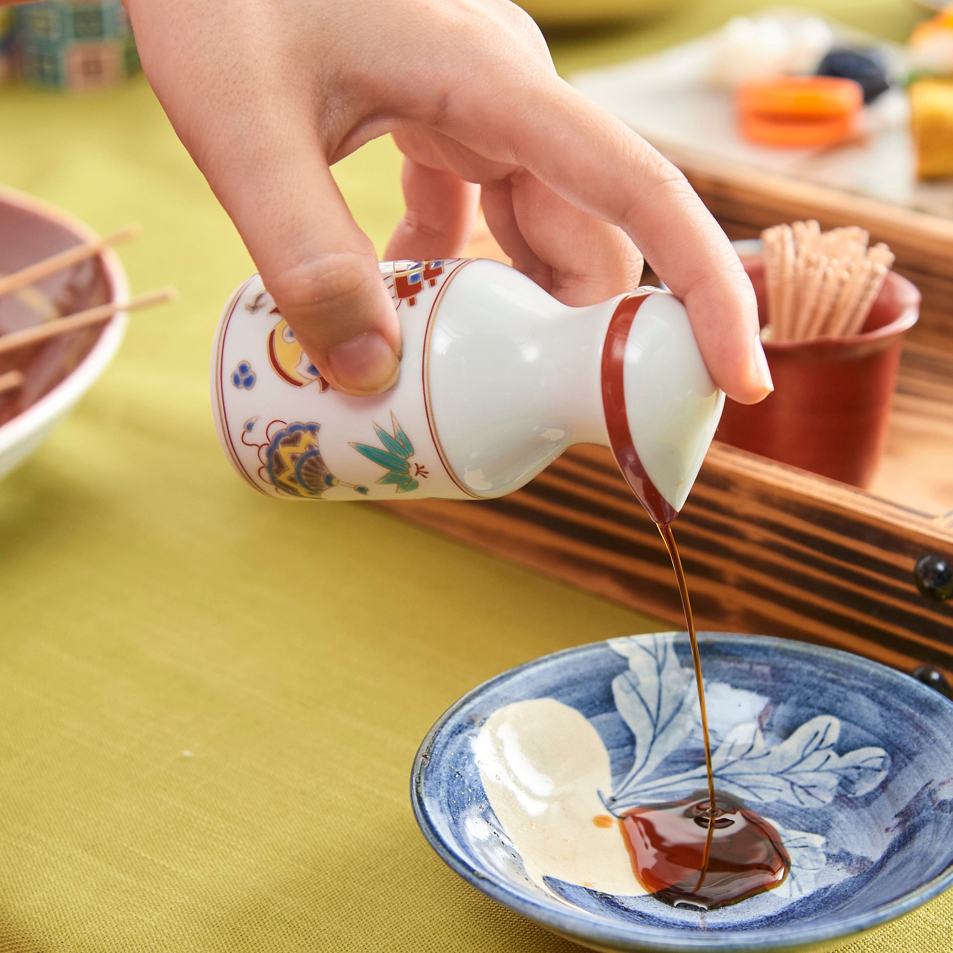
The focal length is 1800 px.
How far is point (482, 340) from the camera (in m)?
0.314
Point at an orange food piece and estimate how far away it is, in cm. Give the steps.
Location: (798, 109)
Edges: (737, 113), (862, 106)
Size in the image = √((862 − 737)² + (113 − 106)²) = 125 px
Real size ≈ 4.4 cm
Depth = focal length × real size ÷ size in the image = 1800 × 4.4 ÷ 125 = 63.4 cm
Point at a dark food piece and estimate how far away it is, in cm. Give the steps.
Location: (857, 69)
Edges: (825, 56), (889, 83)
Size in the image = √((889 − 825)² + (83 − 56)²) = 69 px
Real size ≈ 2.5 cm
Depth = focal length × real size ÷ size in the image = 1800 × 2.5 ÷ 69 = 65.2 cm
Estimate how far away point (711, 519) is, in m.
0.388
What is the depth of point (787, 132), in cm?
62.1
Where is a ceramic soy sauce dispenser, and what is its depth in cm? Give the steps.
Location: (471, 392)
Edges: (211, 400), (714, 389)
Size in the image = √((714 − 211)² + (400 − 389)²) = 503 px
Real size ≈ 8.9 cm
Depth = focal length × real size ÷ size in the image = 1800 × 8.9 ÷ 503 = 31.8 cm
